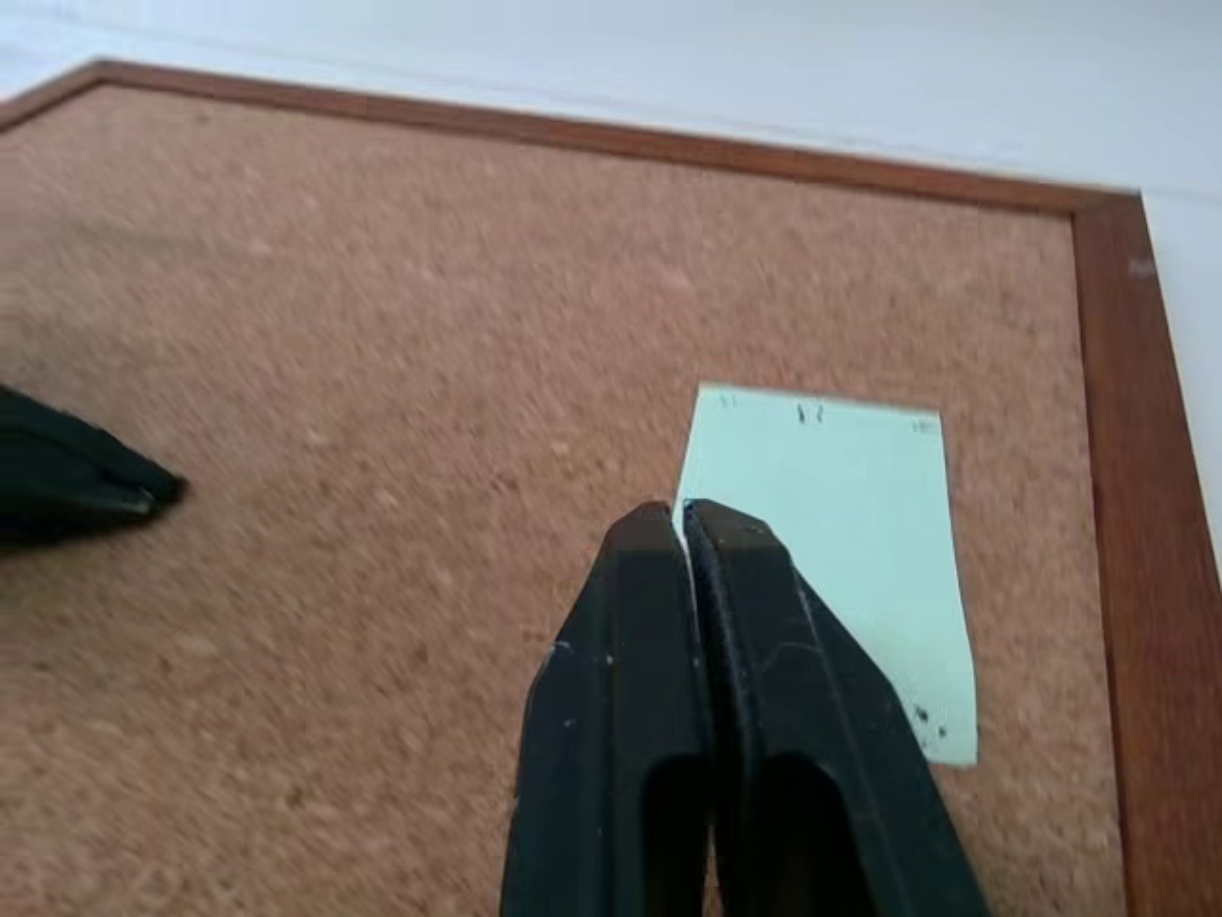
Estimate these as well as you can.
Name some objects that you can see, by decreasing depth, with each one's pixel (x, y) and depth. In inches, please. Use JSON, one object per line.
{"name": "cork board", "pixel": [407, 384], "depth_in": 6.7}
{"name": "light green paper", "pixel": [858, 497], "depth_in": 5.6}

